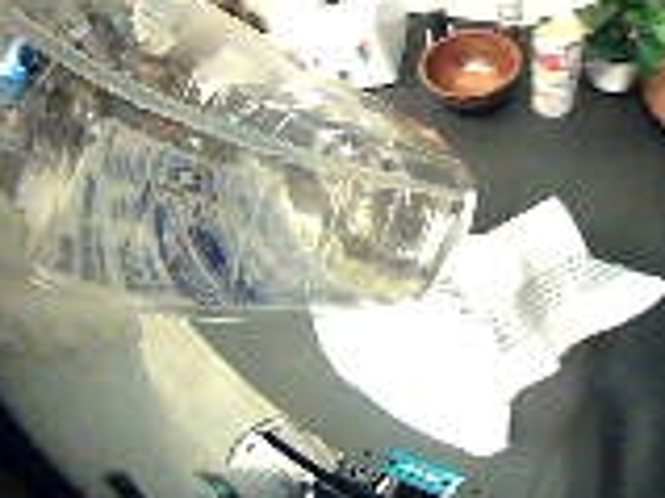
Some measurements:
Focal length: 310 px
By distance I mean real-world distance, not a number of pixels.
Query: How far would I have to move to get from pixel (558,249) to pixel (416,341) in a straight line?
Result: Roughly 20.9 cm.
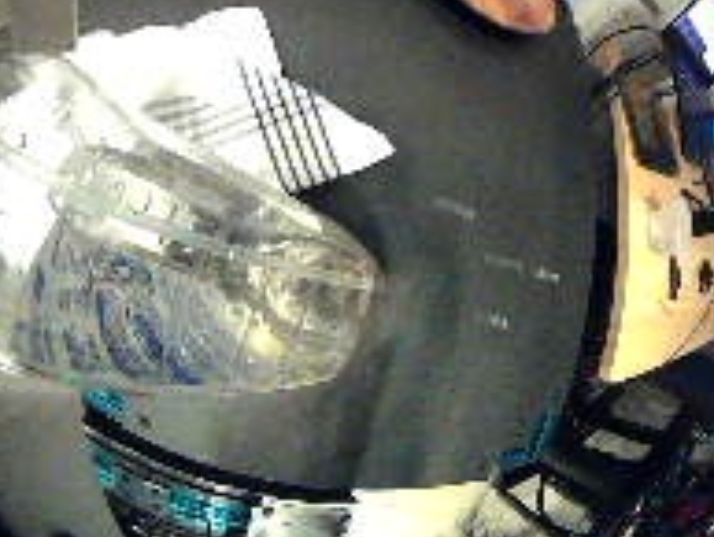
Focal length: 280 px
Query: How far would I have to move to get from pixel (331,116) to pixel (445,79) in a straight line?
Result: Roughly 16.3 cm.
